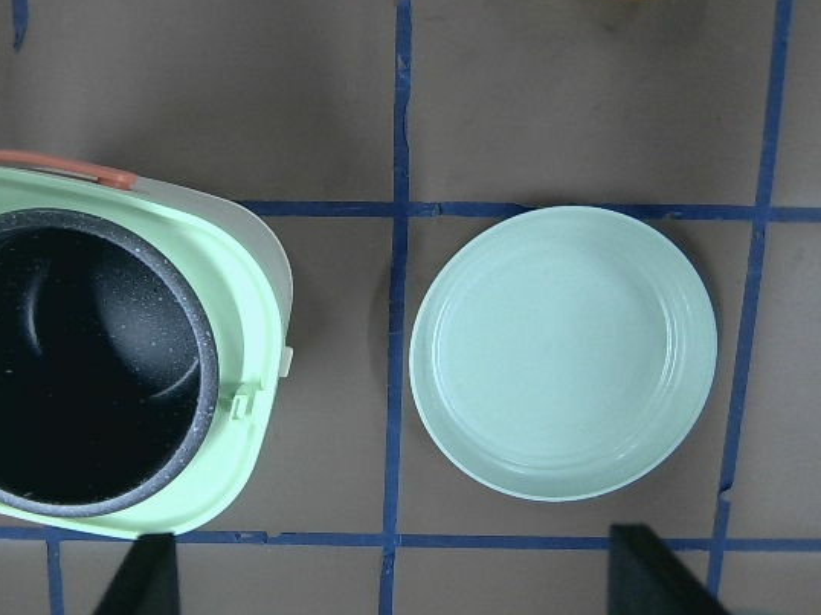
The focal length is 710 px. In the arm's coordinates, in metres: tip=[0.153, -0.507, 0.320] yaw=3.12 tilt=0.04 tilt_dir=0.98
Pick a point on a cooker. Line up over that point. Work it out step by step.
Cooker: at (72, 365)
Going straight down, the gripper lands at: (366, 310)
Offset right in the picture ≈ -0.174 m
Offset up in the picture ≈ -0.018 m
Picture right, in the arm's axes = (cos(yaw), sin(yaw)) = (cos(3.12), sin(3.12)) = (-1.000, 0.022)
Picture up, in the arm's axes = (-sin(yaw), cos(yaw)) = (-0.022, -1.000)
Move = offset right × picture right + offset up × picture up = -0.174 × (-1.000, 0.022) + (-0.018) × (-0.022, -1.000) = (0.174, 0.014) m
New position = tip + move = (0.153, -0.507) + (0.174, 0.014) = (0.327, -0.493) m
Length of the move = √(0.174² + 0.014²) = 0.175 m
Lined up already (within 0.02 m)? 0.175 ≥ 0.02, so no
